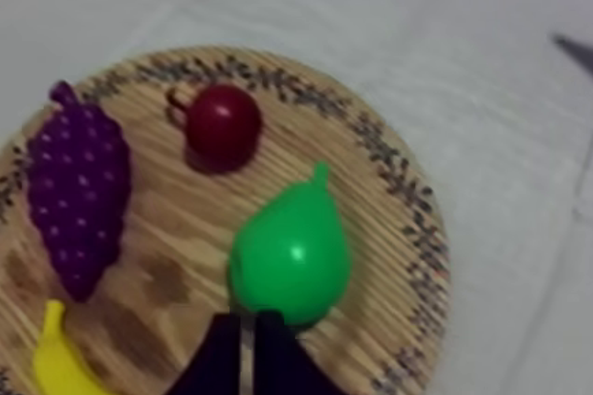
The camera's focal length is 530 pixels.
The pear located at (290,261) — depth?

26.7 cm or so.

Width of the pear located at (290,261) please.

Around 6.5 cm, I'd say.

